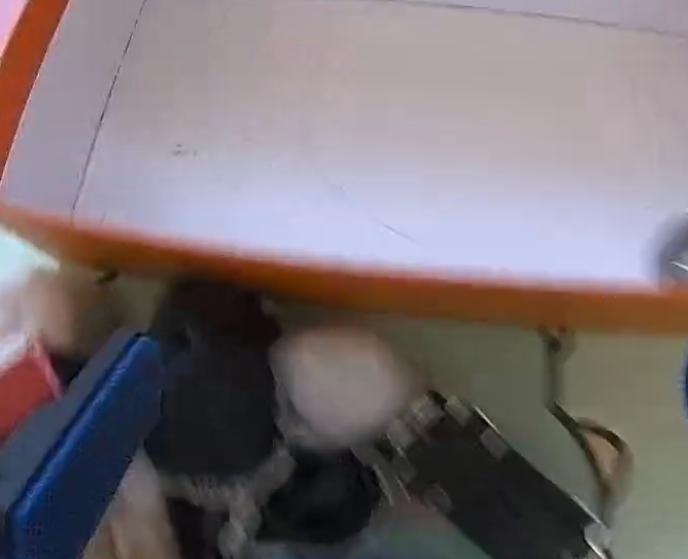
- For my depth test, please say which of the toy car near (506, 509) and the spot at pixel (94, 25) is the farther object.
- The spot at pixel (94, 25)
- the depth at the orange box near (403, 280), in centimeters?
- 15 centimeters
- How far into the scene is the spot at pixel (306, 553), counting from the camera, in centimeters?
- 17 centimeters
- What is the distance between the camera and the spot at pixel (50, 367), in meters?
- 0.15 meters
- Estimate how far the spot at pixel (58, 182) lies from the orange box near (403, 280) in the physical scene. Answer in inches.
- 5 inches
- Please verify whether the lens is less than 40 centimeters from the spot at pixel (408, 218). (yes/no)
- Yes
